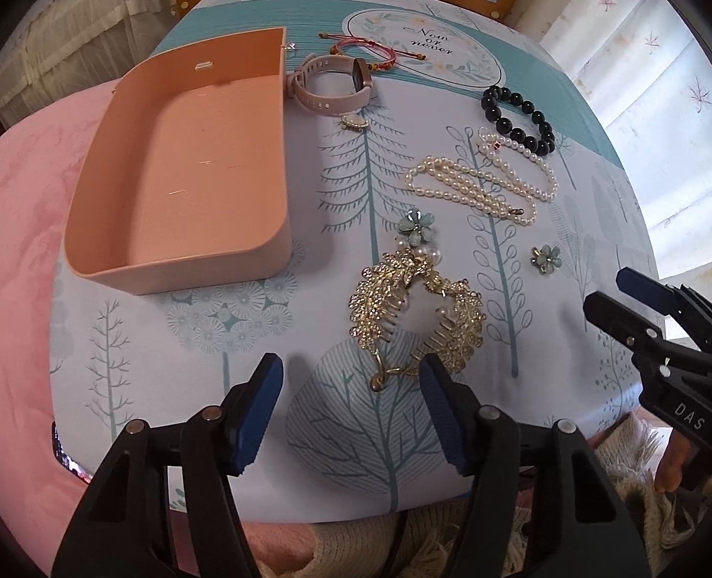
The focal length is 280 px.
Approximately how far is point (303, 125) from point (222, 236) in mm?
98

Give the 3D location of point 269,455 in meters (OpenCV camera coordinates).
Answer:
(-0.045, 0.088, 0.125)

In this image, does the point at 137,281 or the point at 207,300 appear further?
the point at 207,300

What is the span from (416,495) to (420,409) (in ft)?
0.188

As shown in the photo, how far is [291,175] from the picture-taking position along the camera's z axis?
0.161 meters

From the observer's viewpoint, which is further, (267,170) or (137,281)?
(267,170)

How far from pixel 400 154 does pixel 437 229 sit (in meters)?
0.060

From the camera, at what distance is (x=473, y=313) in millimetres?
157

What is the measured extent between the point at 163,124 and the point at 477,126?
265 millimetres

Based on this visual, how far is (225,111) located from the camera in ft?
0.531

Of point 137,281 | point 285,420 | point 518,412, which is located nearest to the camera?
point 137,281

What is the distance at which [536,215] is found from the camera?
0.188 m

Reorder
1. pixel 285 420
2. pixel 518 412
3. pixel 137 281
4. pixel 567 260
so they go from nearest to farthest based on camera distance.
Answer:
pixel 137 281 < pixel 285 420 < pixel 518 412 < pixel 567 260

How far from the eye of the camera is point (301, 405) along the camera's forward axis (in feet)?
0.439

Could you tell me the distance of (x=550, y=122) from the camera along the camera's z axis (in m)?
0.237

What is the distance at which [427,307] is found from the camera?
6.16 inches

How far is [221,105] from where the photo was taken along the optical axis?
0.163m

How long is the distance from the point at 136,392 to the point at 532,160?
1.170ft

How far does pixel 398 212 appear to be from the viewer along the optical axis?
0.544 feet

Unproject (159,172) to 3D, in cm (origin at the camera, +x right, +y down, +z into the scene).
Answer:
(-13.4, -7.9, 14.5)

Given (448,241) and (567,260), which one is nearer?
(448,241)

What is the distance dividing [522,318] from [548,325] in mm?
29

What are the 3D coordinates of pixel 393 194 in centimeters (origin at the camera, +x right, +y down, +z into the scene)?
(2.4, -6.0, 16.9)
